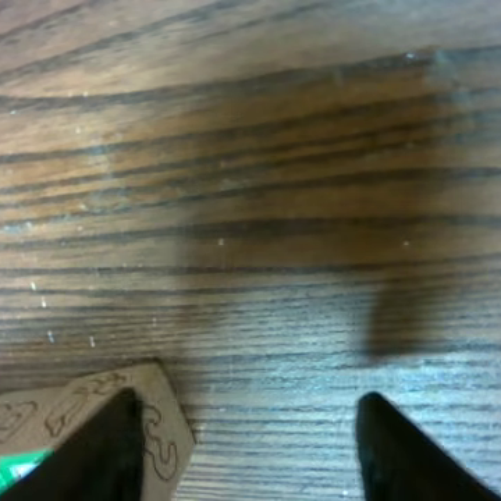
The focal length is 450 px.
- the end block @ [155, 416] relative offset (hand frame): 27 mm to the left, then 15 mm down, then 14 mm forward
